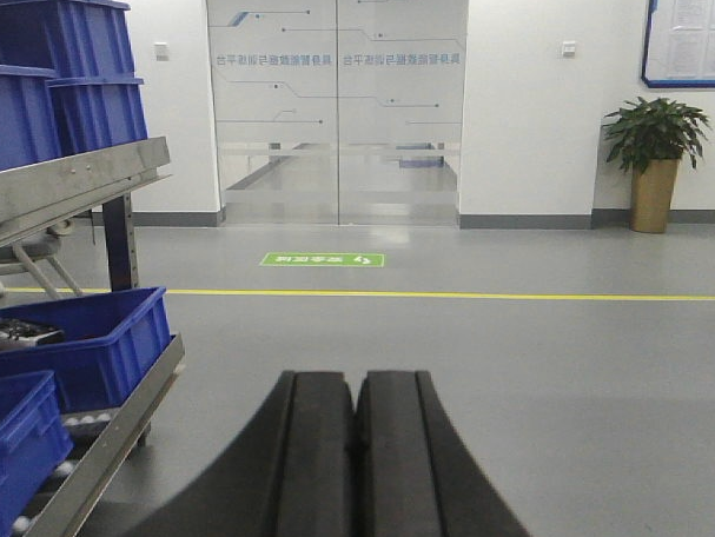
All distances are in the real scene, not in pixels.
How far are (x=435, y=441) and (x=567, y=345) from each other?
2.44m

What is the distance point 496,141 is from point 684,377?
2.40 m

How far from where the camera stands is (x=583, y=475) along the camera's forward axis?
159.5 centimetres

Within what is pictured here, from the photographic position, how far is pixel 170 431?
1.79m

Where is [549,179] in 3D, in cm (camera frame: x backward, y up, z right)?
(-418.4, 64.3, 138.6)

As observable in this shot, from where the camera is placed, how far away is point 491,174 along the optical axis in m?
4.19

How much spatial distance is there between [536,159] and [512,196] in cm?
30.3

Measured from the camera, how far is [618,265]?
3415 millimetres

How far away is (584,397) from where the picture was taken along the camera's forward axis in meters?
1.98

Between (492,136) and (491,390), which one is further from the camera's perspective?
(492,136)

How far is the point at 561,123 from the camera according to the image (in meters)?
4.07

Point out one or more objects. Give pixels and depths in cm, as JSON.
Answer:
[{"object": "metal rack", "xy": [75, 186], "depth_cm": 101.7}]

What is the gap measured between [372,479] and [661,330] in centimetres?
276.1

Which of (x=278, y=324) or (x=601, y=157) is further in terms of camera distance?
(x=601, y=157)

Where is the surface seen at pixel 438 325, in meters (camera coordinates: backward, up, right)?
(-2.567, -0.251, 0.360)

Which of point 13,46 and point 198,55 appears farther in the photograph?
point 198,55

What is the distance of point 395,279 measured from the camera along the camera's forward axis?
3163 mm

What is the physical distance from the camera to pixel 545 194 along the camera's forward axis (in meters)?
4.22
